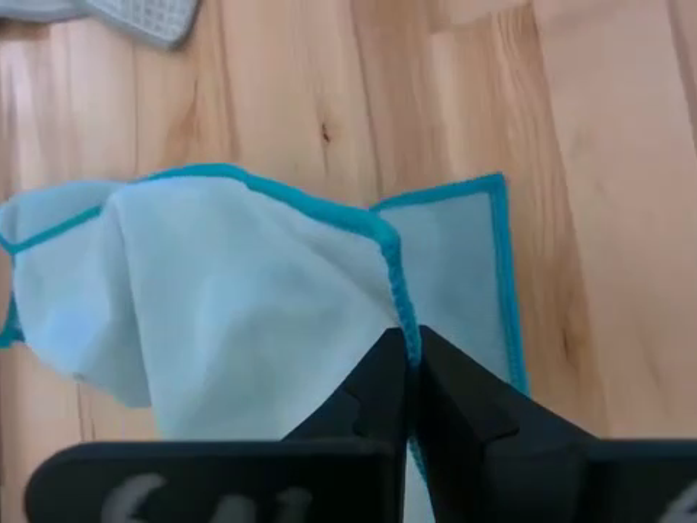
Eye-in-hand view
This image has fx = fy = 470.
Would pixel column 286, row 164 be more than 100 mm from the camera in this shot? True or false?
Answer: True
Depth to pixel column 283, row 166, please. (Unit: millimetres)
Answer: Depth: 243 mm.
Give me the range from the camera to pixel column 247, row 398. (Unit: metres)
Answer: Depth: 0.174 m.
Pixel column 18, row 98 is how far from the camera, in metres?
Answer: About 0.351 m from the camera.
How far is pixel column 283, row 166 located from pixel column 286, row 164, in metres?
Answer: Just about 0.002 m.
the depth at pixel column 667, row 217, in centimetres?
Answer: It's about 16.6 cm away.
